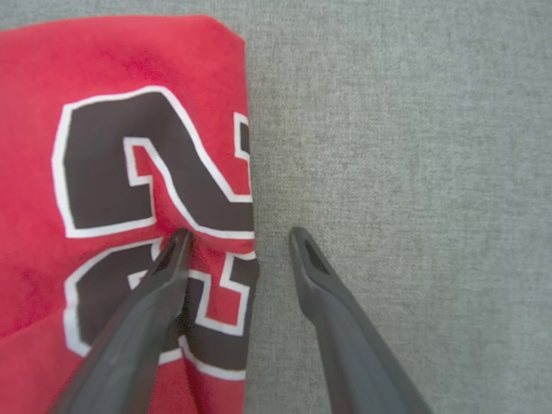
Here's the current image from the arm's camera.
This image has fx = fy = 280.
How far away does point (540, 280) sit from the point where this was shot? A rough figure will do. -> 10 centimetres
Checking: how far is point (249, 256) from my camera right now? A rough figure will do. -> 9 centimetres
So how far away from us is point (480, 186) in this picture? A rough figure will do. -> 10 centimetres
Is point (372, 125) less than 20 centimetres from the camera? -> Yep
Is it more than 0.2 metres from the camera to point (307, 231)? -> Nope
